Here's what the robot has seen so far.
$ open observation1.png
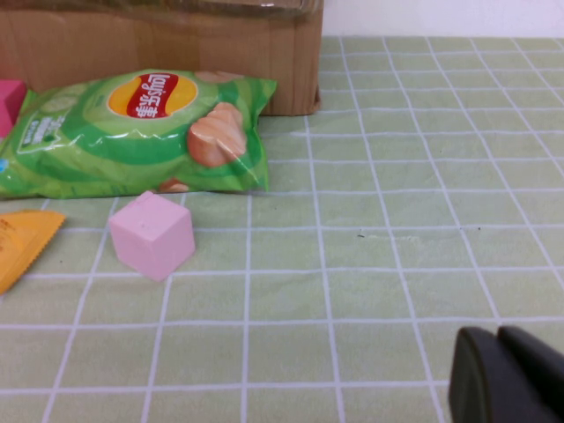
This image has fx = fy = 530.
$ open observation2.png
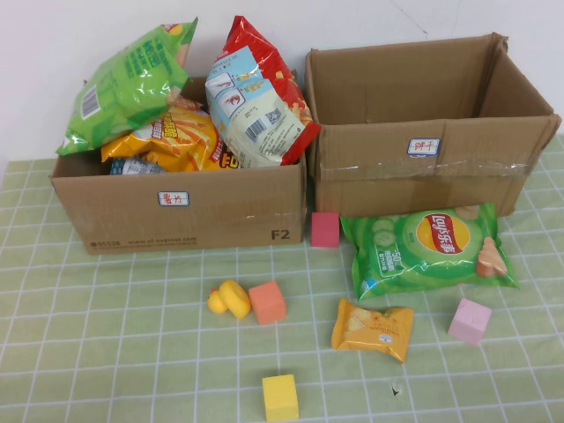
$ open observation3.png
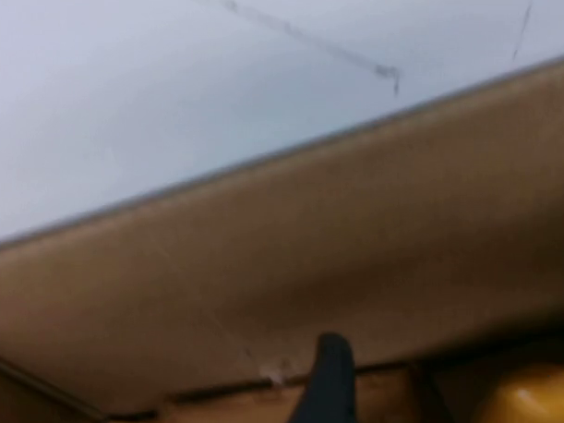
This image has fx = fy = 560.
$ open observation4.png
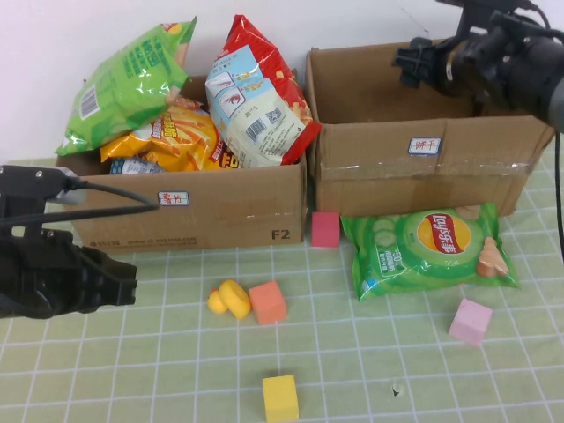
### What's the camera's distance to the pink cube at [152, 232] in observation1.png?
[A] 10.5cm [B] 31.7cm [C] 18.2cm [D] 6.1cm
B

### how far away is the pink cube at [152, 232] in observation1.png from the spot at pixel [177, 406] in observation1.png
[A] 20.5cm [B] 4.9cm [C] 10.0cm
C

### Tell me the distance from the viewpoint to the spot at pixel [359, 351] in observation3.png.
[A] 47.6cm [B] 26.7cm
B

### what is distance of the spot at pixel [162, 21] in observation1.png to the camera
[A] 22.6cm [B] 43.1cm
B

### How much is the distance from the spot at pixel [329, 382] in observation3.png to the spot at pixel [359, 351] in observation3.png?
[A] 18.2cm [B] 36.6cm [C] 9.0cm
A

